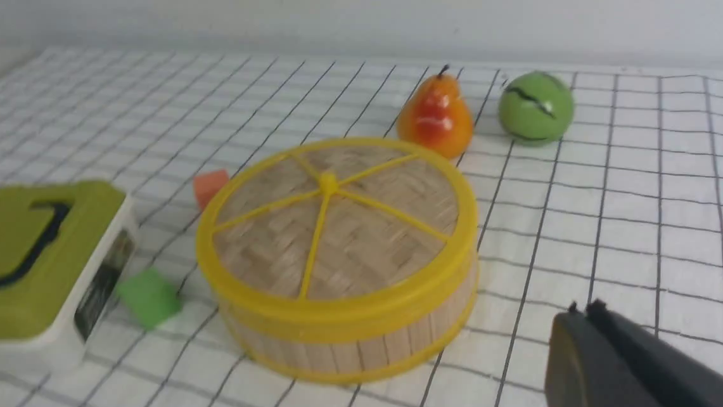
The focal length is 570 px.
Tell me if the spot at (293, 145) is nearer to the camera than 170 centimetres. (yes/no) Yes
Tell me if the spot at (188, 102) is nearer to the camera than 200 centimetres. (yes/no) Yes
Tell me if the spot at (578, 347) is nearer to the camera than 3.9 centimetres. (yes/no) No
Tell me if the spot at (282, 363) is nearer to the camera than 84 centimetres. (yes/no) Yes
